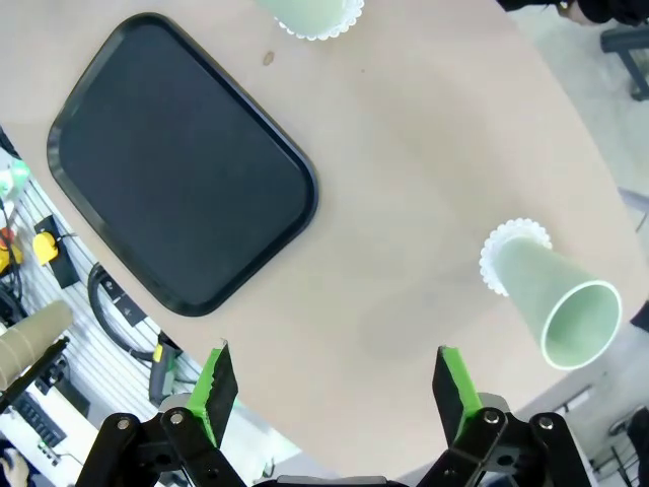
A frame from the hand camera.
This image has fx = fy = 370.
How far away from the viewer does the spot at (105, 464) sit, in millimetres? 68
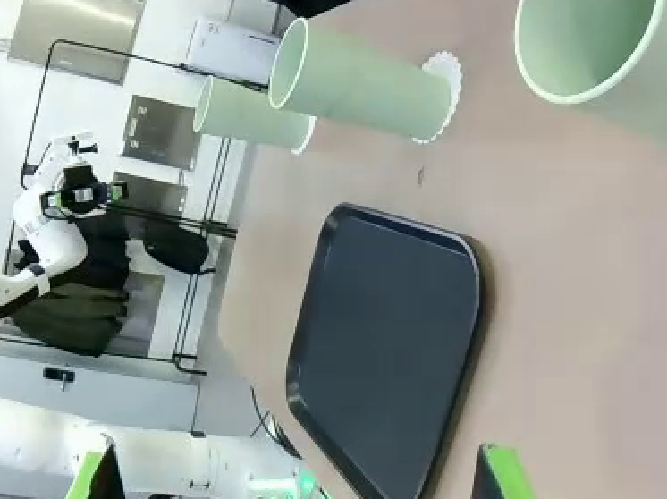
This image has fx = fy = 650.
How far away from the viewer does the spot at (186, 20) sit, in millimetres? 4188
